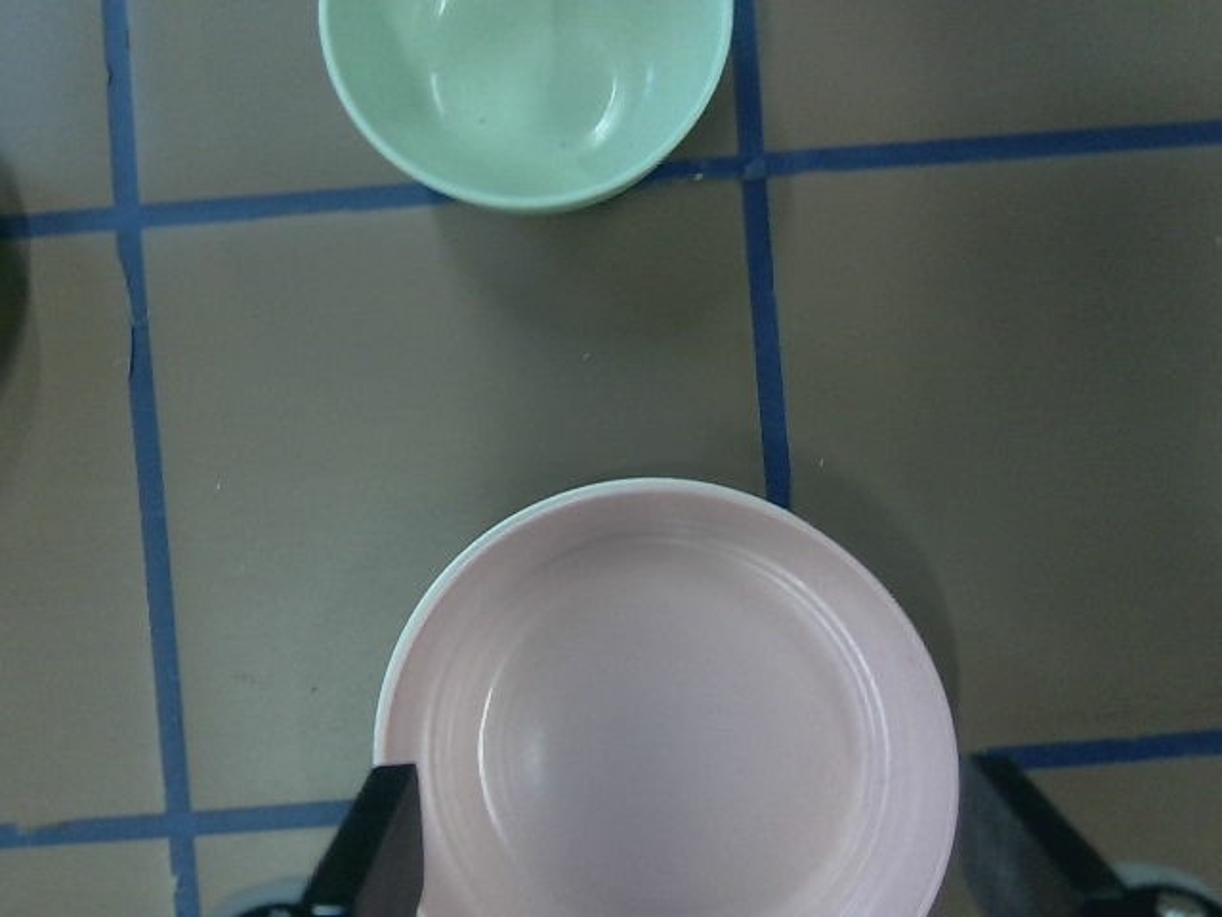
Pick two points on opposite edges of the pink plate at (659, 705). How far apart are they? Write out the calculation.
Real size ≈ 19.8 cm
Edges: (380, 698), (944, 698)
Apparent size = 944 - 380 = 564 px
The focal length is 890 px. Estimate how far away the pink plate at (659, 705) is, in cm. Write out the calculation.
Depth = focal length × real size / apparent size = 890 × 19.8 / 564 = 31.2 cm
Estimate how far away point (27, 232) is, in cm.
34.8
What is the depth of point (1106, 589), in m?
0.341
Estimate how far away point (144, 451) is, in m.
0.346
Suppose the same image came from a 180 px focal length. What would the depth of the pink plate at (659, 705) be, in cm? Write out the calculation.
Depth = focal length × real size / apparent size = 180 × 19.8 / 564 = 6.3 cm
